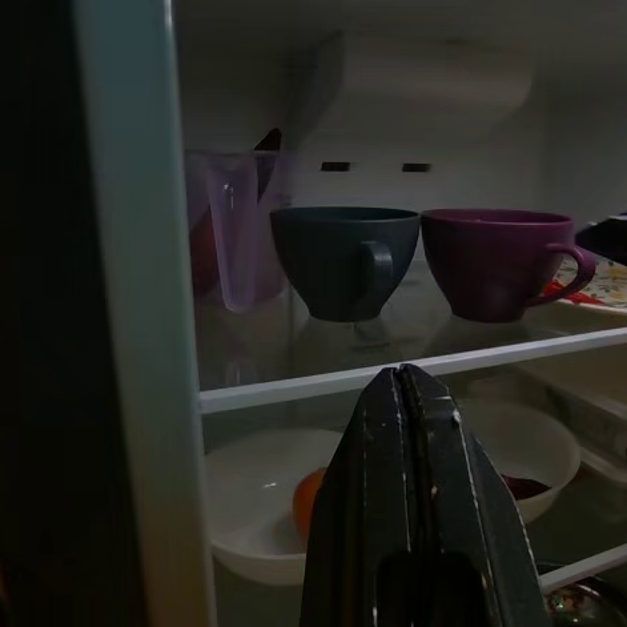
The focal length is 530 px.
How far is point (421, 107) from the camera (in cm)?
43.0
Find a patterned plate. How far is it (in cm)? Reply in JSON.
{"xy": [619, 289], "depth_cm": 42.1}
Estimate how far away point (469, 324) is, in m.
0.356
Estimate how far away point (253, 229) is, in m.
0.303
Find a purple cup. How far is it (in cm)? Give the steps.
Location: (474, 242)
Endpoints: (429, 265), (594, 265)
Span in the image = 594 − 429 = 165 px
Actual span ≈ 9.8 cm
Distance = focal length × actual span ÷ span in the image = 530 × 9.8 ÷ 165 = 31.5 cm
